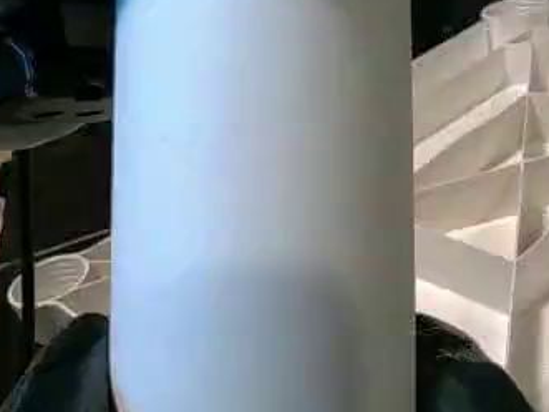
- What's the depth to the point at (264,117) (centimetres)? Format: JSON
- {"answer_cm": 8.0}
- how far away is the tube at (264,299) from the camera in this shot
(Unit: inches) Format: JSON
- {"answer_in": 3.0}
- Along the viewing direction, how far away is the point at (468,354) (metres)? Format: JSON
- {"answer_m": 0.088}
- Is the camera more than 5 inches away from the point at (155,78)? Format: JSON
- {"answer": false}
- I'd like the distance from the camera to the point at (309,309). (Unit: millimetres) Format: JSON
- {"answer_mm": 76}
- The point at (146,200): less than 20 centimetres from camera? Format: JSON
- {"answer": true}
